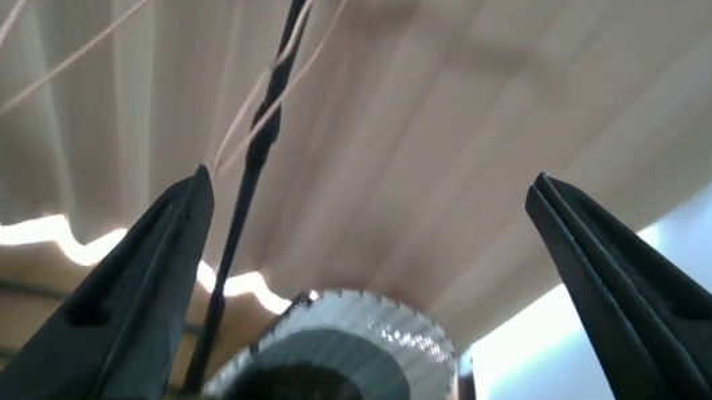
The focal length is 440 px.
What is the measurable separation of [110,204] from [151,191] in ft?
0.459

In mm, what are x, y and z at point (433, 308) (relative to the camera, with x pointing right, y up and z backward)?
(243, -341, -1381)

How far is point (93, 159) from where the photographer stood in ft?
3.109

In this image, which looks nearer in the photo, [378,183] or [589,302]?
[589,302]

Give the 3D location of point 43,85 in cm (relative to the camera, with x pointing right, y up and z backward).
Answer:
(-59.1, 21.8, -80.9)

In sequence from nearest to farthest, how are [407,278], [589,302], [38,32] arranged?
[589,302] < [38,32] < [407,278]

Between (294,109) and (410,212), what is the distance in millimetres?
419

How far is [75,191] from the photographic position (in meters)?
1.042

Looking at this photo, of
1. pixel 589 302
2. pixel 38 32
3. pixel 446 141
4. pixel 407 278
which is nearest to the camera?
pixel 589 302

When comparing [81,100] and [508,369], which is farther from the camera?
[508,369]

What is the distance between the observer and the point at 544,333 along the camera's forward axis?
104.6 cm

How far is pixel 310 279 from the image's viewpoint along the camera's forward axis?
128.9 centimetres

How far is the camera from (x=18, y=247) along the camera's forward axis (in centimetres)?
105.3

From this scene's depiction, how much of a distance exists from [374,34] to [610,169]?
1.774ft

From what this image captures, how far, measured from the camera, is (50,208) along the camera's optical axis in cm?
108.7

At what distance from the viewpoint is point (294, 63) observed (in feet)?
2.490

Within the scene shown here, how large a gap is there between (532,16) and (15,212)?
124.3 cm

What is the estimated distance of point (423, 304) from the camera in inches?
54.37

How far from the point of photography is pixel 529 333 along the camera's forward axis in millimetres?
1089

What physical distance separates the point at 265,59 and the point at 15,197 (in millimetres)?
785

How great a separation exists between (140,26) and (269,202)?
1.550 ft

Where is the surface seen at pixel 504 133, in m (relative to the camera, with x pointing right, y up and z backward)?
(0.302, 0.135, -0.905)
